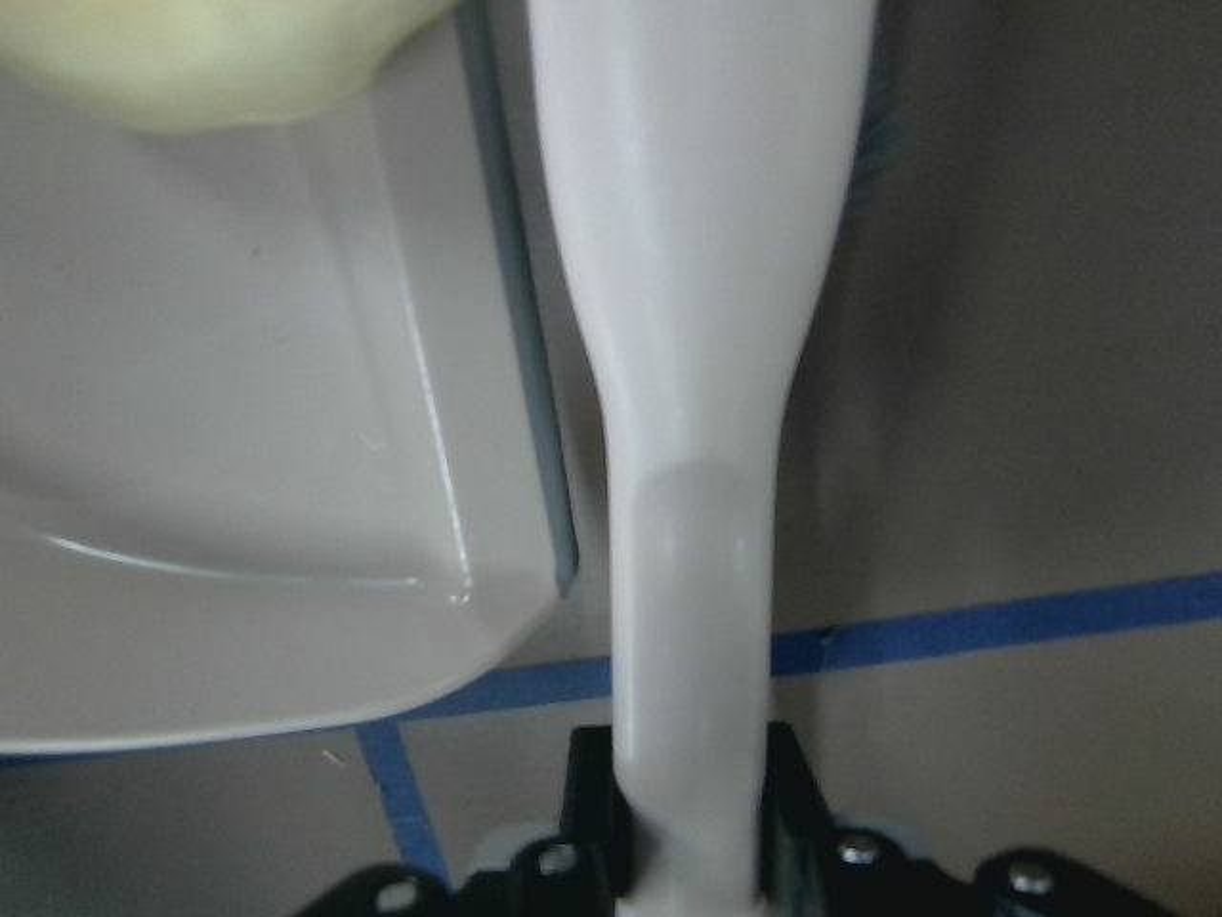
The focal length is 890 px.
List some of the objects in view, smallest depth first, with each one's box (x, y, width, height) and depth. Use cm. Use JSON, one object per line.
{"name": "pale yellow object", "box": [0, 0, 454, 132], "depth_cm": 14.4}
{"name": "white dustpan", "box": [0, 23, 558, 730], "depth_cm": 17.1}
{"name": "blue tape", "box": [401, 573, 821, 149], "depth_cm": 17.4}
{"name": "blue tape", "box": [357, 720, 92, 165], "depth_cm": 19.6}

